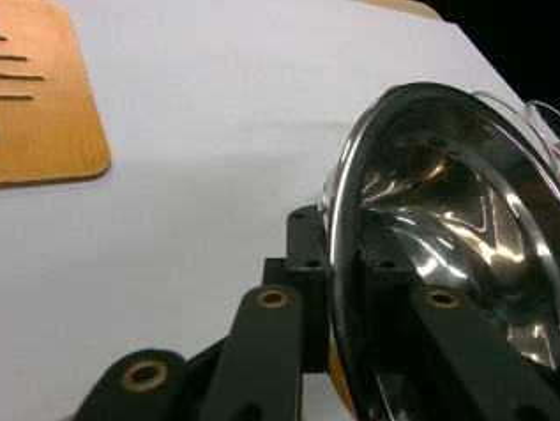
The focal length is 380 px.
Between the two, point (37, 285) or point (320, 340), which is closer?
point (320, 340)

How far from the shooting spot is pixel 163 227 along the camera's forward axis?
0.20 m

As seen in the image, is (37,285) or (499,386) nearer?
(499,386)

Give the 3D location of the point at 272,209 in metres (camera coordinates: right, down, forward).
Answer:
(-0.004, -0.001, 0.236)

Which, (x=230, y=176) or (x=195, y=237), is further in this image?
(x=230, y=176)

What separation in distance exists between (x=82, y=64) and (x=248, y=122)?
106mm

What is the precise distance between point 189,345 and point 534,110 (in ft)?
0.99

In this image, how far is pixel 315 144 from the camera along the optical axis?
28.7 cm

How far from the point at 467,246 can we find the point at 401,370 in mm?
99

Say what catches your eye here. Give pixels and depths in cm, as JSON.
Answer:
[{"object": "bowl", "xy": [465, 229], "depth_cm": 15.7}]

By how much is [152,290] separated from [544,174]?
0.18 meters

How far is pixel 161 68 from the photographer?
26.5 cm

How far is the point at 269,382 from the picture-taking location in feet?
0.17

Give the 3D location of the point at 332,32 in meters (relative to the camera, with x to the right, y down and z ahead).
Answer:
(0.056, -0.187, 0.400)

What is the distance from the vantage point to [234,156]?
9.74 inches

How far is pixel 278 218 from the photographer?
23.4cm

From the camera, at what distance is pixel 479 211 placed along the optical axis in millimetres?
153

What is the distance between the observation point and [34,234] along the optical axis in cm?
17.5
